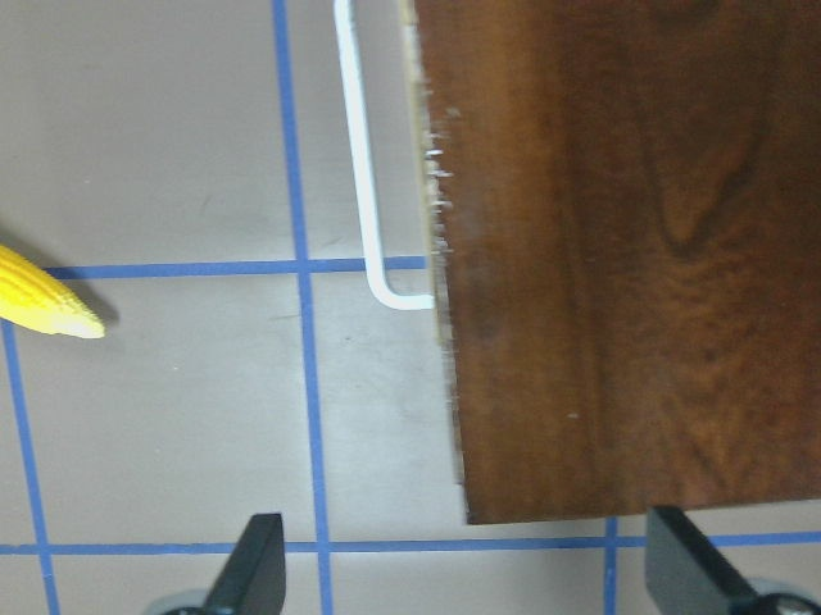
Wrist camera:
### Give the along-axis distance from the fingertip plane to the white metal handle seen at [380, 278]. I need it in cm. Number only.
31.0

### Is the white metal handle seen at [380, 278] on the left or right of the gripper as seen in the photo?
left

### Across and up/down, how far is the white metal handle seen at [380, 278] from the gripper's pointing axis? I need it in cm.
4.1 left, then 4.7 up

